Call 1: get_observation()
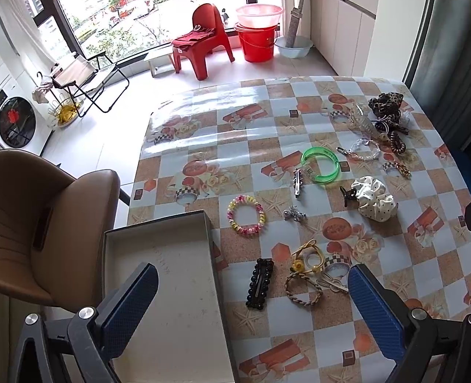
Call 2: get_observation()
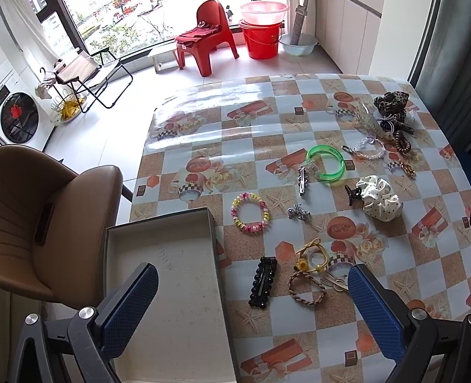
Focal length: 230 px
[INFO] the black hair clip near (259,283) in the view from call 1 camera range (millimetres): 326
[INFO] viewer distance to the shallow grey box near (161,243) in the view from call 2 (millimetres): 383
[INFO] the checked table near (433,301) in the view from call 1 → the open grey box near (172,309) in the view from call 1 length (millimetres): 456
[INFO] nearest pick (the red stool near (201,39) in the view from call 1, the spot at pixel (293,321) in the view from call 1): spot at pixel (293,321) in the view from call 1
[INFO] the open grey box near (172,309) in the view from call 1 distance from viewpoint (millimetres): 325
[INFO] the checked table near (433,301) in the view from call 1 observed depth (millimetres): 247
